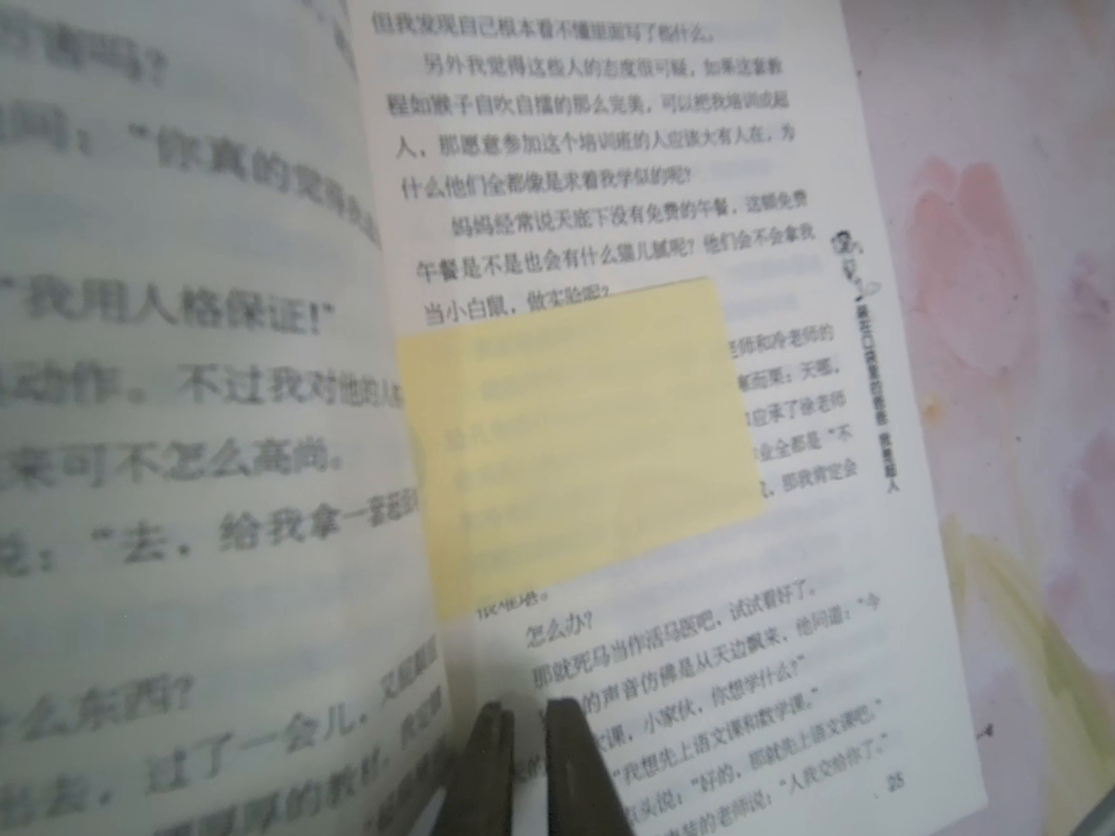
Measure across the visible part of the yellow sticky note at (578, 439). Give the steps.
Real span: about 5.4 cm
Opposite edges: (552, 310), (604, 566)
Span in pixels = sqrt((604 - 552)^2 + (566 - 310)^2) = 261 px
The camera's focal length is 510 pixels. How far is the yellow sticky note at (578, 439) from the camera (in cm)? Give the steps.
Distance from the camera = focal length * real span / span in pixels = 510 * 5.4 / 261 = 10.6 cm
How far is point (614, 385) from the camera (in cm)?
11.5
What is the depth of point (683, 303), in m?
0.120
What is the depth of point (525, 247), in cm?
11.0
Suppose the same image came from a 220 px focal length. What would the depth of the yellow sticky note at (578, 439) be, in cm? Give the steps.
Distance from the camera = focal length * real span / span in pixels = 220 * 5.4 / 261 = 4.6 cm
